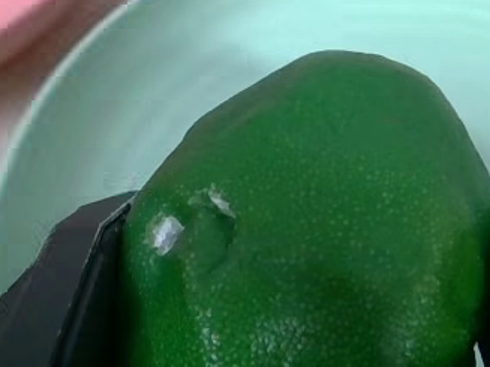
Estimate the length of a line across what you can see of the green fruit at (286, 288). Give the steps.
Real size: about 4.5 cm
Endpoints: (122, 277), (479, 301)
Apparent size = sqrt((479 - 122)^2 + (301 - 277)^2) = 358 px
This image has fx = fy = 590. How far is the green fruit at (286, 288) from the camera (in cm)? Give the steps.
Distance from the camera = focal length * real size / apparent size = 590 * 4.5 / 358 = 7.4 cm
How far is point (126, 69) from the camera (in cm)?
14.8
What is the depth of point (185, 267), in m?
0.069
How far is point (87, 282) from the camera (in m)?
0.070
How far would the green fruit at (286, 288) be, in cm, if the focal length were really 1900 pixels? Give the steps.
Distance from the camera = focal length * real size / apparent size = 1900 * 4.5 / 358 = 23.9 cm
